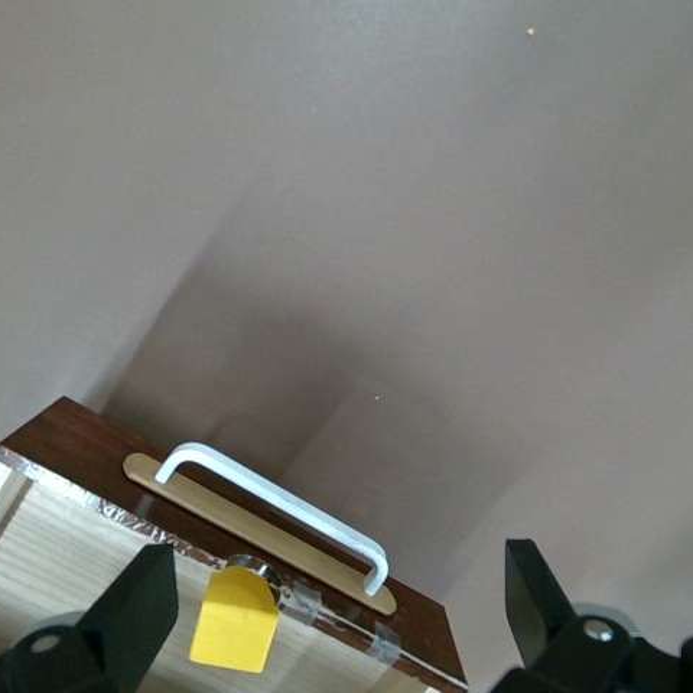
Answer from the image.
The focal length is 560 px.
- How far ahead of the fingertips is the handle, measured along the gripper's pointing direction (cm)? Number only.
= 17.8
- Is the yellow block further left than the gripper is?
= yes
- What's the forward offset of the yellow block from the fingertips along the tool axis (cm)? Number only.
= 17.9
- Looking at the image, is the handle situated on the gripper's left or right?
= left
